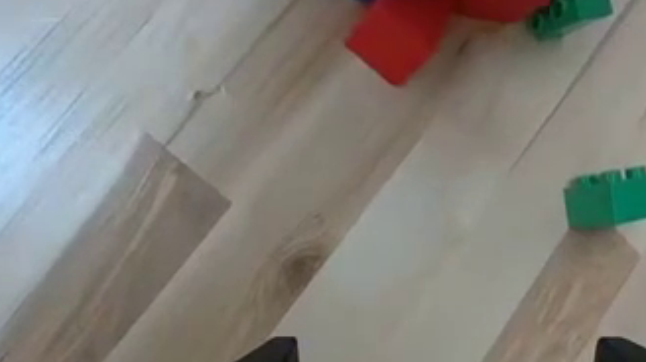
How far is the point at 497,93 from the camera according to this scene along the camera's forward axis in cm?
29.3

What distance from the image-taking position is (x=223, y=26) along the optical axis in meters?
0.254

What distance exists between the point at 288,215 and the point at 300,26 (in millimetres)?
75

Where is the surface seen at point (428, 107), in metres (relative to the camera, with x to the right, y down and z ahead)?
(0.046, -0.032, 0.280)

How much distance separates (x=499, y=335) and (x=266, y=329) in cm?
10.9

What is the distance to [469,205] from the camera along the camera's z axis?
28.3 cm

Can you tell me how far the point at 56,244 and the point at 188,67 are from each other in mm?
79

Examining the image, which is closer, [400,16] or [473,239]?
[400,16]

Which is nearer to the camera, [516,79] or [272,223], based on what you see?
[272,223]

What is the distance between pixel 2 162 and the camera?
22.6 centimetres

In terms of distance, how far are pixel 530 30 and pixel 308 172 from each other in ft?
0.427

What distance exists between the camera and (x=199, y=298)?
24.2 centimetres

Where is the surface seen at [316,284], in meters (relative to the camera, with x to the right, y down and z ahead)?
(-0.002, 0.042, 0.257)

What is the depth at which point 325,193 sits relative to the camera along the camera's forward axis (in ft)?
0.858

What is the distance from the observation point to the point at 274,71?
25.9 centimetres

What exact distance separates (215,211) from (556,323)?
17.0cm

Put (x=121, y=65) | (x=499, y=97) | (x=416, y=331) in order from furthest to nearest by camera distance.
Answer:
(x=499, y=97)
(x=416, y=331)
(x=121, y=65)

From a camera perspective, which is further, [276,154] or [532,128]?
[532,128]

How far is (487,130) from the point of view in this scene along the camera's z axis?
28.9 centimetres

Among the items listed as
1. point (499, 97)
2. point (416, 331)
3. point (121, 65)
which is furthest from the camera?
point (499, 97)

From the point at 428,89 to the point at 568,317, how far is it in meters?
0.129

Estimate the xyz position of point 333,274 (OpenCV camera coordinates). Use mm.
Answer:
(5, 39, 260)

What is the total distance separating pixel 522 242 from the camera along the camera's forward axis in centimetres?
29.1
